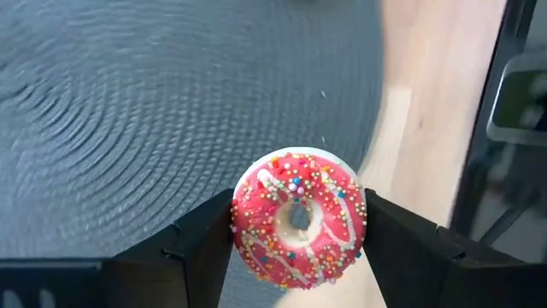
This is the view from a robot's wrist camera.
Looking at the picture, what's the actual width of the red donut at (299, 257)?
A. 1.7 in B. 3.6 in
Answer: A. 1.7 in
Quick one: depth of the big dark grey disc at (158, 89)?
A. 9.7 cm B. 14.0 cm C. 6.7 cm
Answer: B. 14.0 cm
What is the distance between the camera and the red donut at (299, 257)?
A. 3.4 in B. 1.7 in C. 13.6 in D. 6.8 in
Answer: A. 3.4 in
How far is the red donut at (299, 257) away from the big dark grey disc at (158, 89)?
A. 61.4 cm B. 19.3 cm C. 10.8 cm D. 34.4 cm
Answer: C. 10.8 cm
